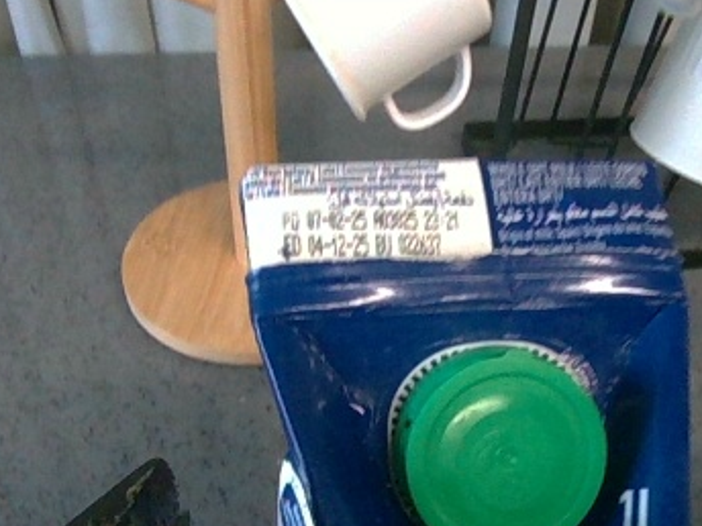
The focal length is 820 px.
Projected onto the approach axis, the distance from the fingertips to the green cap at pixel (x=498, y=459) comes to 0.8 centimeters.
